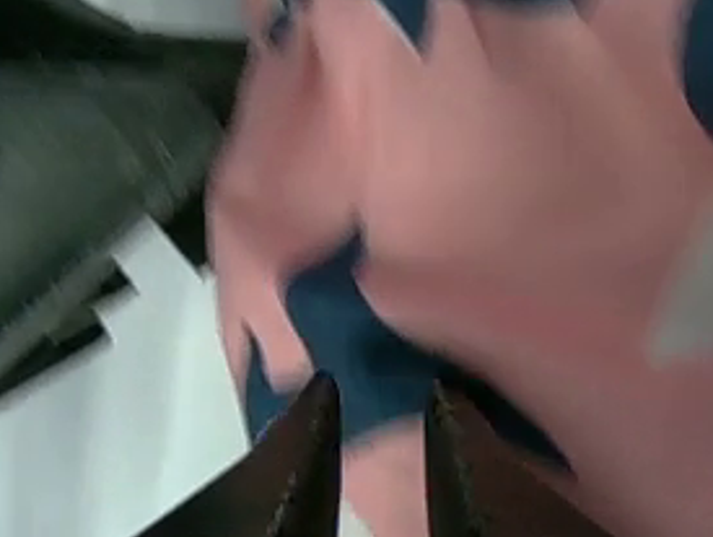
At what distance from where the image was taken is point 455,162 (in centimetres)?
16.2

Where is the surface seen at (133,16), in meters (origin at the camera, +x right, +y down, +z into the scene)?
(-0.071, -0.080, 0.333)

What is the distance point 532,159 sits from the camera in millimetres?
157

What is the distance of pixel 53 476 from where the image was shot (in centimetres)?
41.2

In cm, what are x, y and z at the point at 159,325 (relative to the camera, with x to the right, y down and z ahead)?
(-6.4, 1.9, 33.3)

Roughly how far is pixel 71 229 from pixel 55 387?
0.826 ft

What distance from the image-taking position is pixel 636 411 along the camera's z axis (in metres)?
0.145

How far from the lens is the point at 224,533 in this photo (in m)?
0.086

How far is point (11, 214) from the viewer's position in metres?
0.169

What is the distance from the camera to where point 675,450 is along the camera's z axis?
0.142m

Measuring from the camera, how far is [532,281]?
0.156 meters

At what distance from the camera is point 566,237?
15.5 cm

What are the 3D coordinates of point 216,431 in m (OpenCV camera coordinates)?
(-0.043, 0.050, 0.309)
